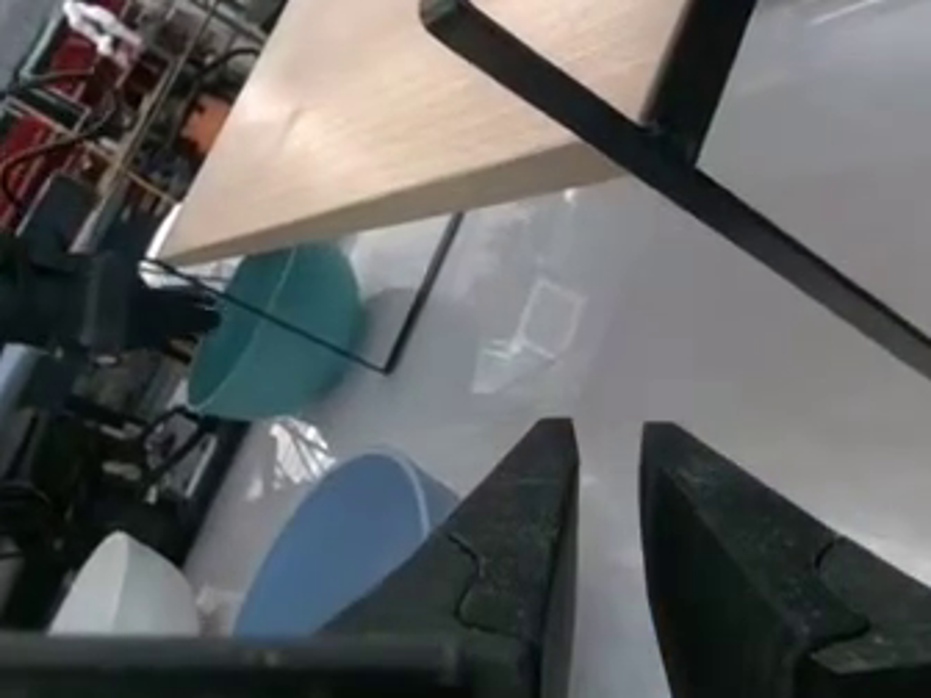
lateral move to align with the black frame rail seen at <655, 142>	0.008 metres right
the black frame rail seen at <655, 142> vertical misalignment, end effector frame	0.033 metres up
jaw tips to the black frame rail seen at <655, 142> forward along the gripper's pointing direction	0.030 metres
